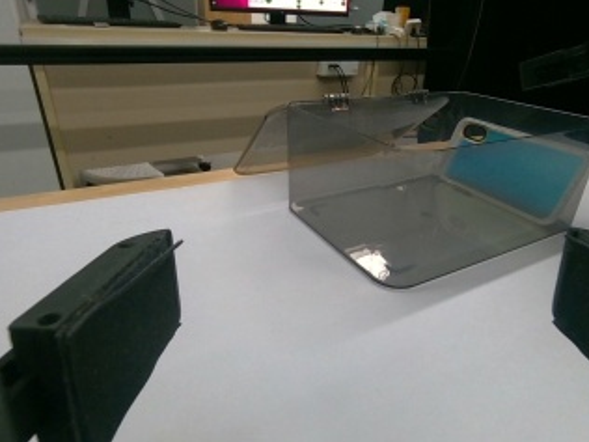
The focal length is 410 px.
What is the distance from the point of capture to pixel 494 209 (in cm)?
28.1

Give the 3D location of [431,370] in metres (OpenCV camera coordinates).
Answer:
(0.073, 0.079, 0.210)

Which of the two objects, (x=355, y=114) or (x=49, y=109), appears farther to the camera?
(x=49, y=109)

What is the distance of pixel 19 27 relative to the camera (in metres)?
1.13

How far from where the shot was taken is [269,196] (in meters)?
0.42

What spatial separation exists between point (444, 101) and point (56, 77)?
3.924 feet

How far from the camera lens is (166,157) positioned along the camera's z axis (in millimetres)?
1477

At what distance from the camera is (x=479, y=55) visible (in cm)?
137.4

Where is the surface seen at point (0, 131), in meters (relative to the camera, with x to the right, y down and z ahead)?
(-0.829, -0.254, 1.196)

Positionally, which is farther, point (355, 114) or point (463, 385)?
point (355, 114)

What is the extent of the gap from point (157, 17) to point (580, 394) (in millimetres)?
2127

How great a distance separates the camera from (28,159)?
1.26 metres

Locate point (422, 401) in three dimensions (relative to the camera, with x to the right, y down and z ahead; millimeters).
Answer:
(62, 88, 191)

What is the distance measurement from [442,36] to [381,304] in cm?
140.9

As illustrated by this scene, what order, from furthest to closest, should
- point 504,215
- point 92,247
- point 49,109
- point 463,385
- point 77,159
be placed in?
point 77,159, point 49,109, point 92,247, point 504,215, point 463,385

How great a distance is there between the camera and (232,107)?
1.50 meters

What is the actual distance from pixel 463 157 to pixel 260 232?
0.579 feet

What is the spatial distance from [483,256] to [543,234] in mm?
76

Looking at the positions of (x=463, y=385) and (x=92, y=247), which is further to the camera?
(x=92, y=247)

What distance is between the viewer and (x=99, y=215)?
0.37 metres

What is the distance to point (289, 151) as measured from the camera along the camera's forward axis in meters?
0.36

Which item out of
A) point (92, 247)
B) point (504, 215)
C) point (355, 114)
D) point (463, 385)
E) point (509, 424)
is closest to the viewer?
point (509, 424)

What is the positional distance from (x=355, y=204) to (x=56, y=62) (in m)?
0.93
